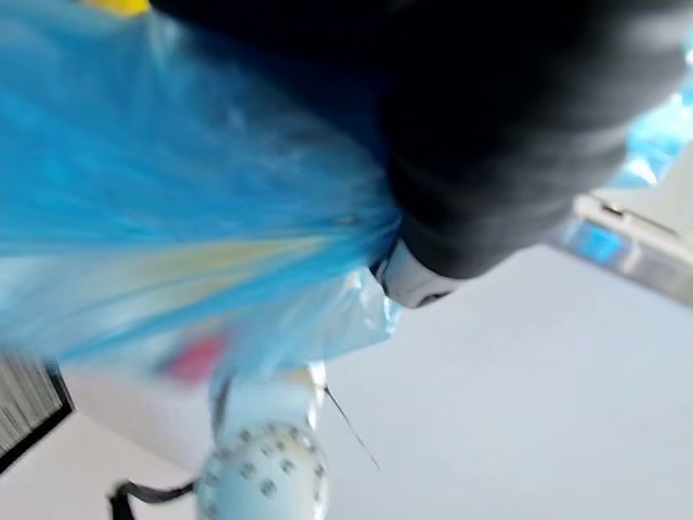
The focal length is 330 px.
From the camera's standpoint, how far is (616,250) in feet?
0.893

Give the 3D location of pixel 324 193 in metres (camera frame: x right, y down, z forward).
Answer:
(-0.009, -0.021, 0.088)

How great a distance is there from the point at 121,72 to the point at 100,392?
861 mm

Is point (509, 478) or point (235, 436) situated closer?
point (235, 436)

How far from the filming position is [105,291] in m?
0.112

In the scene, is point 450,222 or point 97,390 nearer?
point 450,222

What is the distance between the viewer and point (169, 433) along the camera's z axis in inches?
27.29

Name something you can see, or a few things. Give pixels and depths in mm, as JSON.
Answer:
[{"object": "blue bag", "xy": [164, 183], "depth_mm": 91}]

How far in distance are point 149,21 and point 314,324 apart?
0.334 feet

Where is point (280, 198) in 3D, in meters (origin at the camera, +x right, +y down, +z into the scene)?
(-0.021, -0.020, 0.090)

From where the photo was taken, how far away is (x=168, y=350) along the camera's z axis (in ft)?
0.426

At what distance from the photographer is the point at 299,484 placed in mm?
187

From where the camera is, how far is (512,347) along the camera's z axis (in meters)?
0.342

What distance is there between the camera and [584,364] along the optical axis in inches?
12.89

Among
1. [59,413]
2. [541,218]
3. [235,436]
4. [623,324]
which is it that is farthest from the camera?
[59,413]

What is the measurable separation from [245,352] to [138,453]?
41.66 inches

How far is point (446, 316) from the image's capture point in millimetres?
347

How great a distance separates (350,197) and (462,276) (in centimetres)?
3.6
